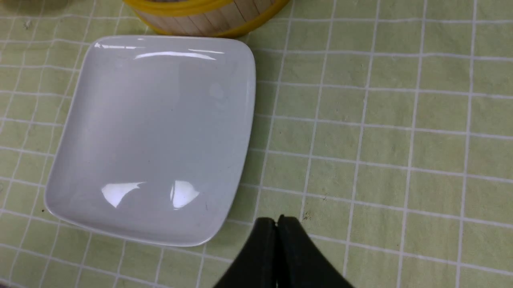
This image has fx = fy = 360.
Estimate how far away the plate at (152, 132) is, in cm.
41.5
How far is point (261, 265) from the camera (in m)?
0.085
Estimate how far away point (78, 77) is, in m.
0.457
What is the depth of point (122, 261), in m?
0.403
